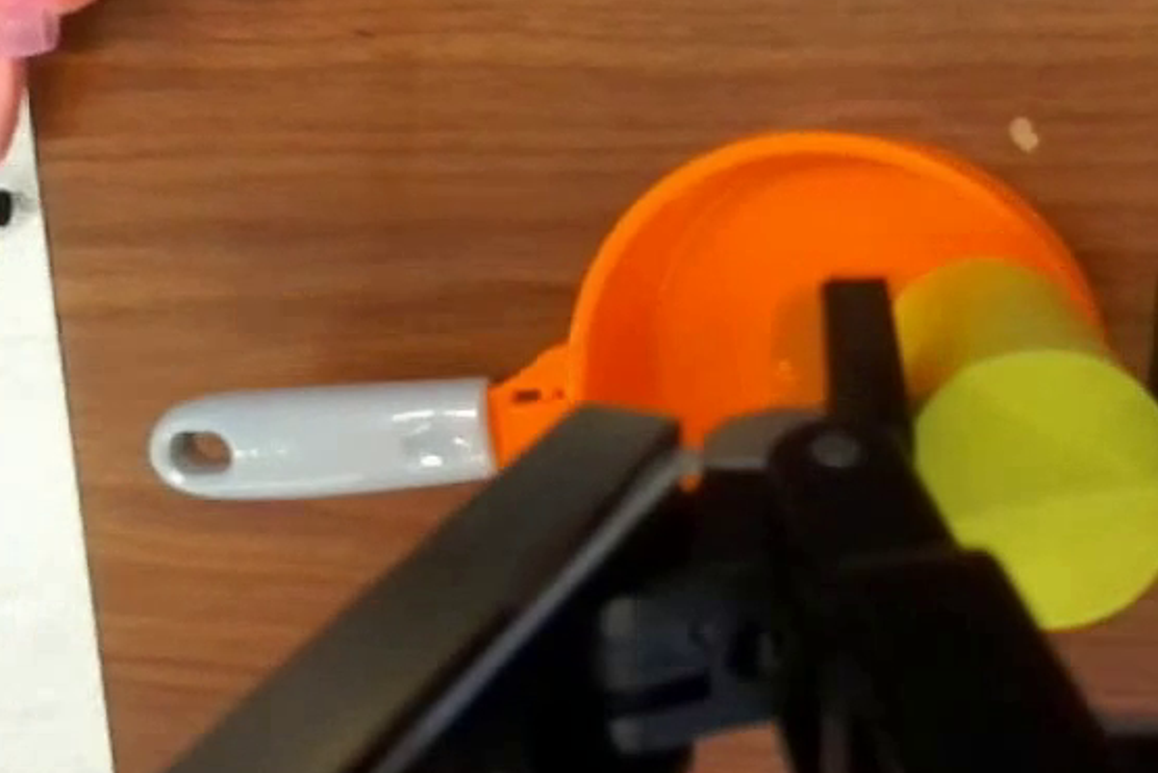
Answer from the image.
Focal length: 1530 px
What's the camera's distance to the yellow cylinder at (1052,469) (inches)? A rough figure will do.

6 inches

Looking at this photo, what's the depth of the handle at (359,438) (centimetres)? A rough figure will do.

27 centimetres

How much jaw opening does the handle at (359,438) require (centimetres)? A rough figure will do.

2 centimetres

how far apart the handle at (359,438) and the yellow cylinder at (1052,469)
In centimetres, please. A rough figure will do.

15 centimetres

